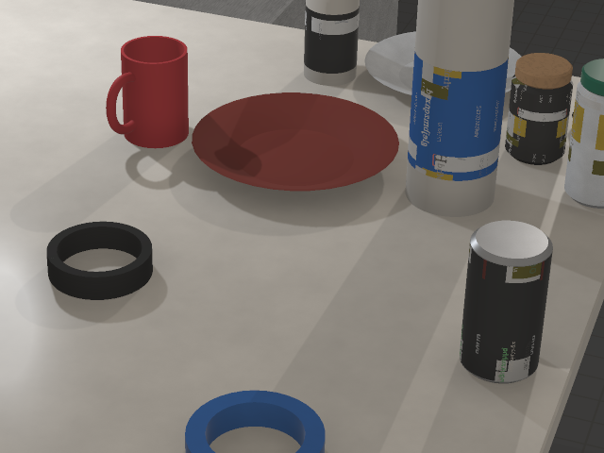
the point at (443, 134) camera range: 1.49 meters.
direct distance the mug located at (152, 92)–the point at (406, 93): 0.29 meters.
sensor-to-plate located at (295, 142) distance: 1.65 meters.
